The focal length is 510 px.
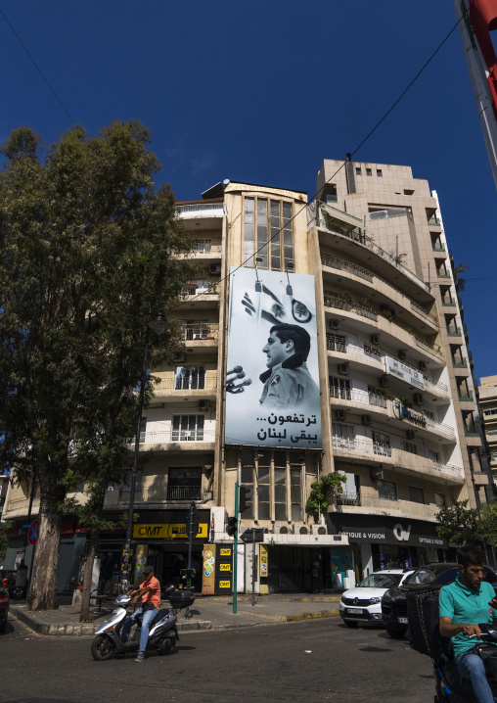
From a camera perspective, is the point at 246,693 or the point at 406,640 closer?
the point at 246,693

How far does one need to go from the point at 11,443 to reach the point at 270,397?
1276 centimetres

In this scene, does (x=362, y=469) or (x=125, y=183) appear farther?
(x=362, y=469)

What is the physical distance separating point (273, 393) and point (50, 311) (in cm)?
1256

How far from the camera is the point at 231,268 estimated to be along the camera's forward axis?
28.7m

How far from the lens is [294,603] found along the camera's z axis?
19047 millimetres

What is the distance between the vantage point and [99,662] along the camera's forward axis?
765 cm

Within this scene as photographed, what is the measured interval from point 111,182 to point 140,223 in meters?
1.69

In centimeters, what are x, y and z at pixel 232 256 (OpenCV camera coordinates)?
(-94, -555, 2952)

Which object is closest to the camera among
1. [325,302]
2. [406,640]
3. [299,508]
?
[406,640]

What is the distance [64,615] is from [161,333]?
8596 mm

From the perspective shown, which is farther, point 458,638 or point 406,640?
point 406,640

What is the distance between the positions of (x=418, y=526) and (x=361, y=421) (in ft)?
23.6

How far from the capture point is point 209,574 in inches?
893

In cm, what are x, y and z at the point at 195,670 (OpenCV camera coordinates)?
(-73, 435, 692)

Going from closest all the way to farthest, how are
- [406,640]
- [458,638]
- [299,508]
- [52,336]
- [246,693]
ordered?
[458,638] → [246,693] → [406,640] → [52,336] → [299,508]

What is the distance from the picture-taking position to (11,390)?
16672 mm

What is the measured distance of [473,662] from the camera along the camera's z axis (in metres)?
3.40

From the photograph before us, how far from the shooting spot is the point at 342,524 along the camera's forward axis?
25.5 metres

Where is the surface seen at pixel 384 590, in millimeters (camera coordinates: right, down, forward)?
(3363, 5894, 12492)

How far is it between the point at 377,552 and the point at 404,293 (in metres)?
20.2

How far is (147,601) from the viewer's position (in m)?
8.12

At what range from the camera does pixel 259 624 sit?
44.6 feet
